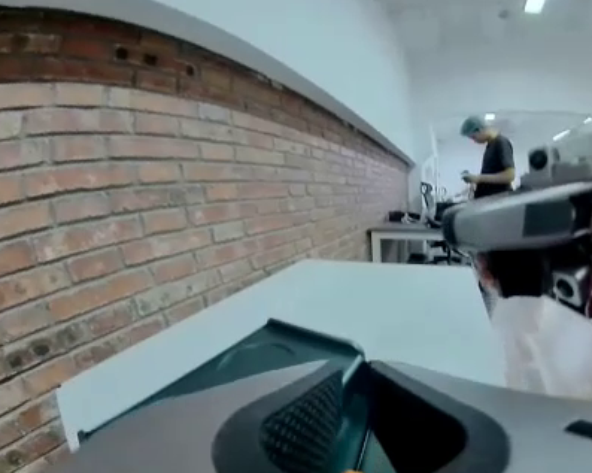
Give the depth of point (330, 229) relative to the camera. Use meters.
1.207 m

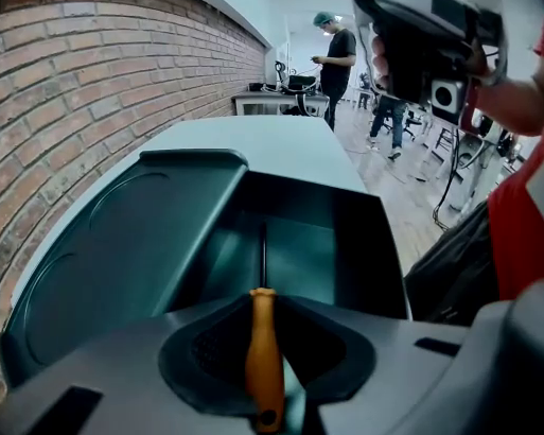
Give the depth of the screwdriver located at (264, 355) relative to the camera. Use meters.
0.080 m

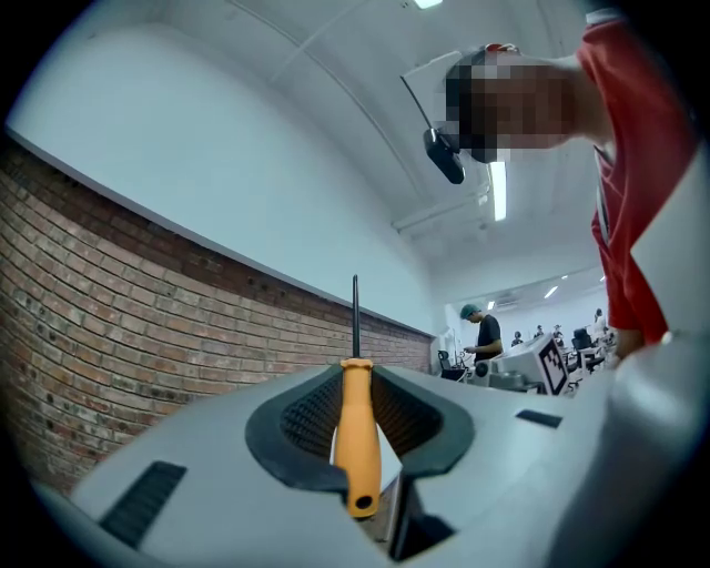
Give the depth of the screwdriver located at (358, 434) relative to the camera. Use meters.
0.082 m

